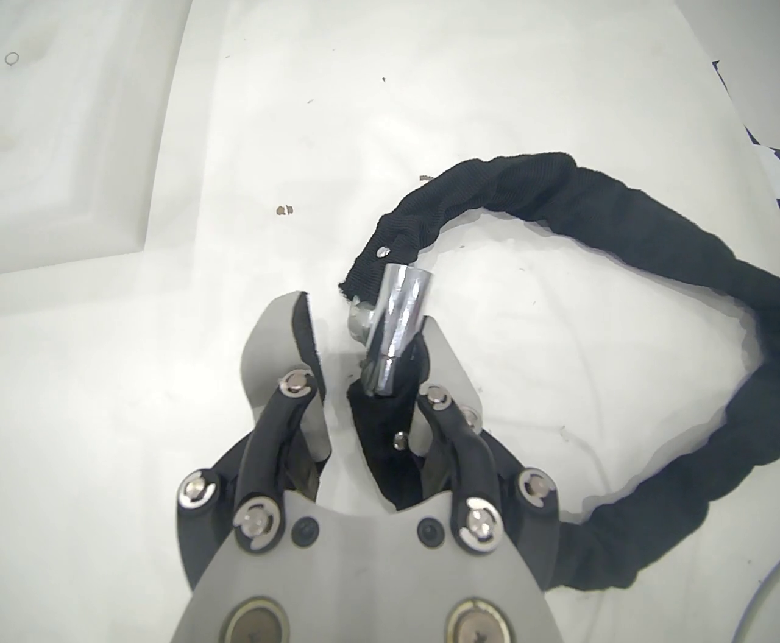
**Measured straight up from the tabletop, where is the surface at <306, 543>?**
approximately 6.6 centimeters

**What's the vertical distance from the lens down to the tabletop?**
approximately 12.8 centimeters

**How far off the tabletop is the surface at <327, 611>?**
approximately 7.3 centimeters

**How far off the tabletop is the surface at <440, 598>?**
approximately 7.1 centimeters

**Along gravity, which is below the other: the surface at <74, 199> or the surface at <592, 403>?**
the surface at <592, 403>

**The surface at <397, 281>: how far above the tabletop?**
approximately 2.6 centimeters

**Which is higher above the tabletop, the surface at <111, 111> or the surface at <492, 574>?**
the surface at <492, 574>

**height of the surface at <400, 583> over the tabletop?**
approximately 7.0 centimeters

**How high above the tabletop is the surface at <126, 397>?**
approximately 0.0 centimeters

